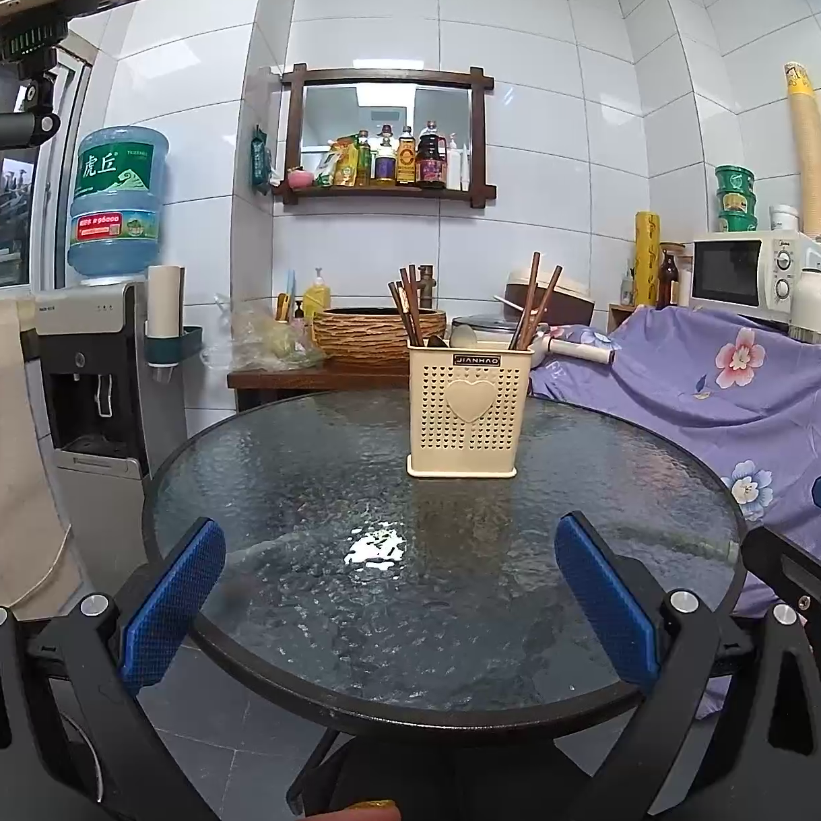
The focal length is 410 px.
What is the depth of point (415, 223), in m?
1.380
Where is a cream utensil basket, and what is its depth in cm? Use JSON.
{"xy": [468, 397], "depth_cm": 46.2}
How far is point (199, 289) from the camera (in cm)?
102.7
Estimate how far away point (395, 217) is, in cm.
137.2
